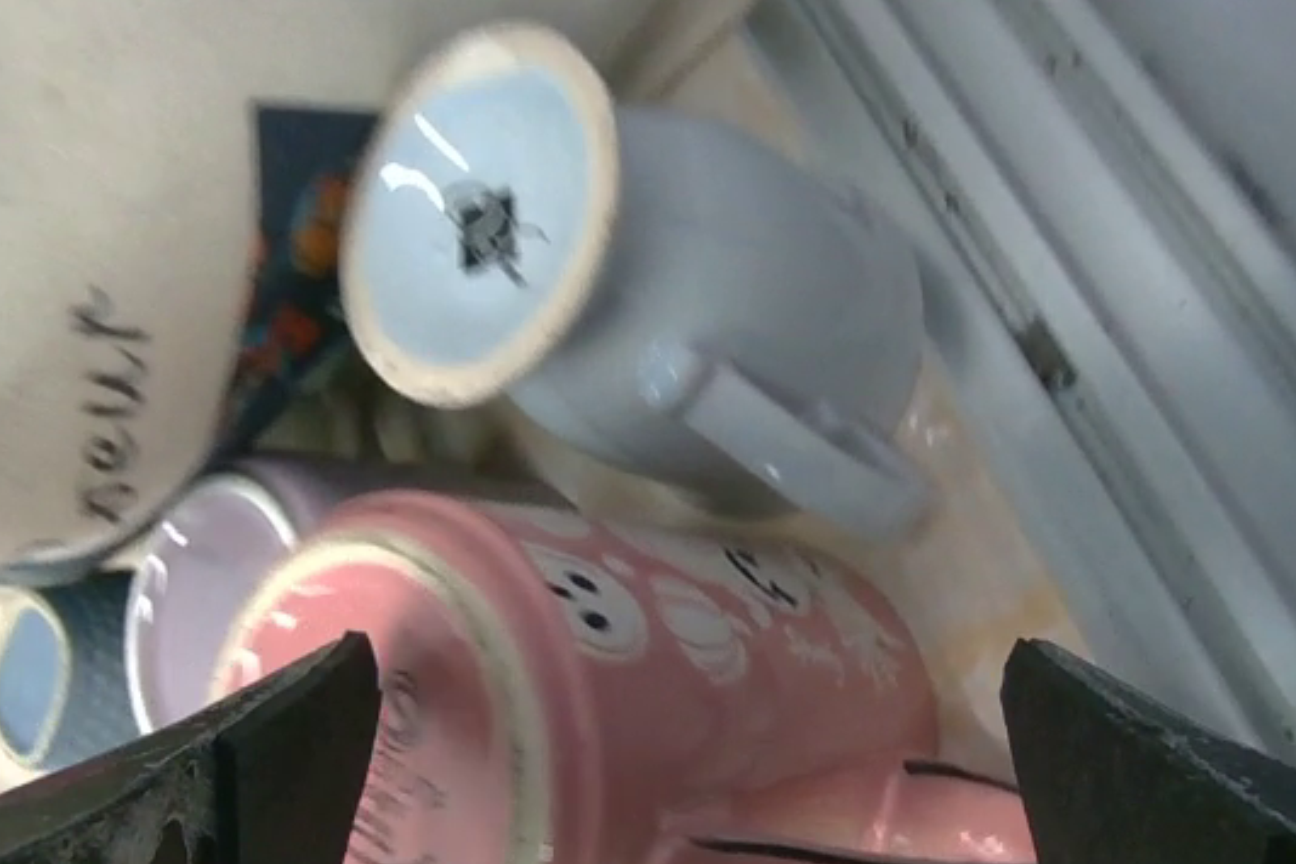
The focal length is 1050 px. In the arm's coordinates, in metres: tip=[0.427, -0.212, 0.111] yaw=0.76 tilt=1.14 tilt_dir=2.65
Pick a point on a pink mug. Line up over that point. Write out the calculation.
Pink mug: at (663, 797)
Where the gripper would land: (758, 667)
Error right in the image ≈ -0.002 m
Error up in the image ≈ -0.018 m
Image right, in the arm's axes = (cos(yaw), sin(yaw)) = (cos(0.76), sin(0.76)) = (0.725, 0.689)
Image up, in the arm's axes = (-sin(yaw), cos(yaw)) = (-0.689, 0.725)
Move = error right * image right + error up * image up = -0.002 * (0.725, 0.689) + (-0.018) * (-0.689, 0.725) = (0.011, -0.014) m
New position = tip + move = (0.427, -0.212) + (0.011, -0.014) = (0.438, -0.226) m
Distance to move = sqrt(0.011^2 + (-0.014)^2) = 0.018 m
Already lined up (within 0.02 m)? 0.018 < 0.02, so yes
